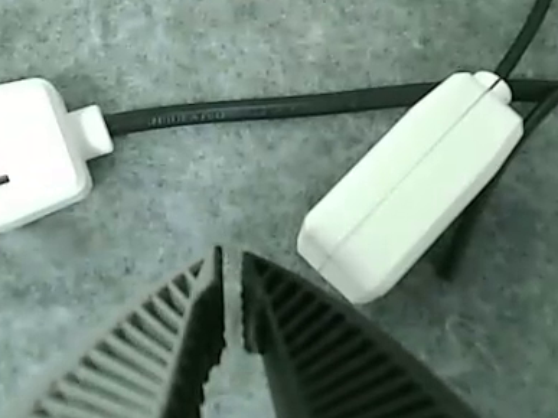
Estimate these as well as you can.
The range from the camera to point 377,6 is 15.8 cm.
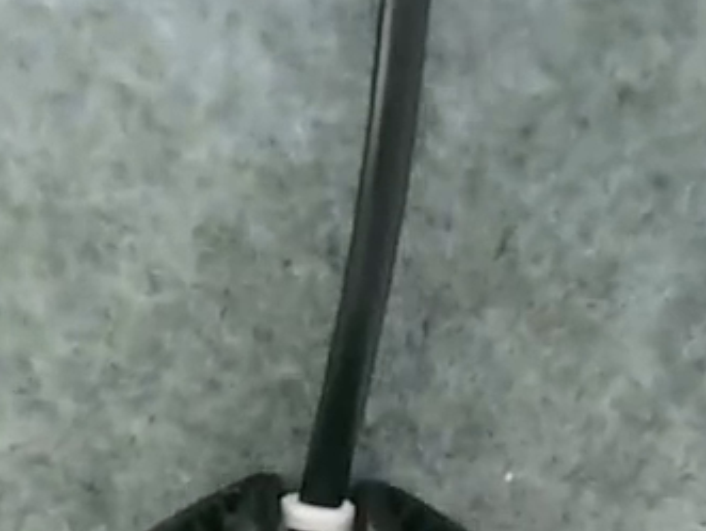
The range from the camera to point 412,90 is 10.9 cm.
